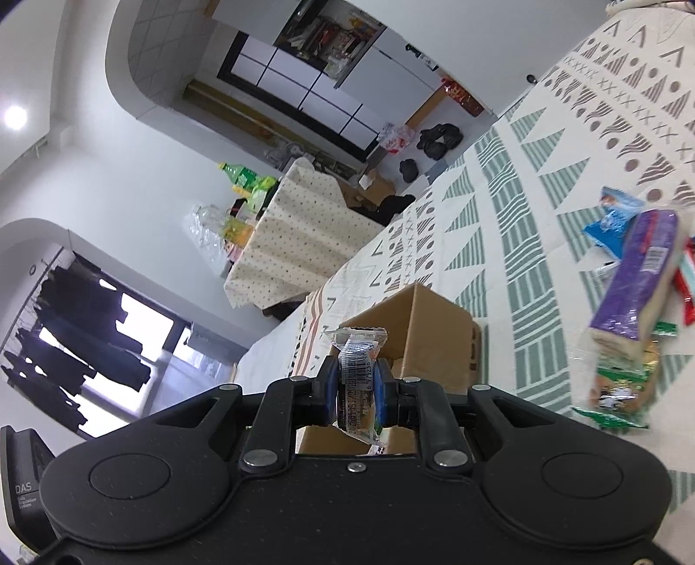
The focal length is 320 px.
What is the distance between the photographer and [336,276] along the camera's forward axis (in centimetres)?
84.4

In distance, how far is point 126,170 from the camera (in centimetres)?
156.1

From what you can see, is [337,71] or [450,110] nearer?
[450,110]

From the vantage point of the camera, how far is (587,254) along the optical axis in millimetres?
238

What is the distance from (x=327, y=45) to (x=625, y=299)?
3.129m

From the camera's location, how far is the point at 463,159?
1.756 feet

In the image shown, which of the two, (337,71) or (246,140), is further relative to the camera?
(246,140)

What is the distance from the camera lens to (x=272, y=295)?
1.065 metres

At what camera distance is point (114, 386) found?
2070 millimetres

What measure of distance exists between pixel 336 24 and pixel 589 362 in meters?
3.157

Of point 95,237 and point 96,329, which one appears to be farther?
point 96,329

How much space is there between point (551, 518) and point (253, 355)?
4.384 ft

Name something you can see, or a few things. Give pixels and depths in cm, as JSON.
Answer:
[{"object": "purple pack", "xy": [634, 273], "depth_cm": 15.3}, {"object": "barcode", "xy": [358, 365], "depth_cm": 12.6}, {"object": "box", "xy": [439, 334], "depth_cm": 27.5}, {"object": "blue packet", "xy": [613, 217], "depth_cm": 20.0}]

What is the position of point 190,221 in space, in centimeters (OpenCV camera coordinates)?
(-103.4, -40.8, 181.4)

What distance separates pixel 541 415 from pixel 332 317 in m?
0.680

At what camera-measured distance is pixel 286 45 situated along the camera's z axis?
7.783 feet

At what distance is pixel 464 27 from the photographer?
969 millimetres

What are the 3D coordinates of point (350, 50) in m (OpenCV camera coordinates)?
(-0.049, -1.975, 2.198)
